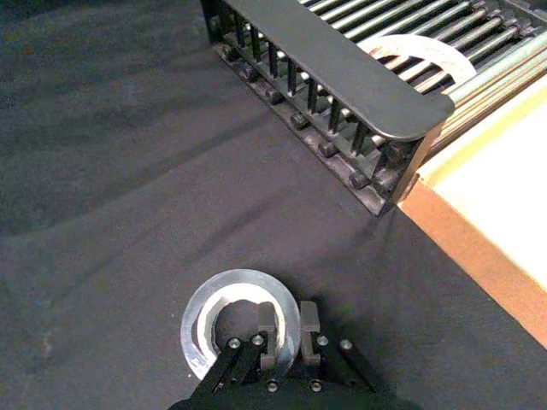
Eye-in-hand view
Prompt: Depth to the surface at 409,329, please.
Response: 18.5 centimeters or so.

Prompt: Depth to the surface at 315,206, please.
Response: 22.4 centimeters or so.

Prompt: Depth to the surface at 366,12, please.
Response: 30.1 centimeters or so.

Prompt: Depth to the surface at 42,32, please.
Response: 33.3 centimeters or so.

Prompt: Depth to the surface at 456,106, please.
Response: 16.3 centimeters or so.

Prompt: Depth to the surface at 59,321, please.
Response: 19.7 centimeters or so.

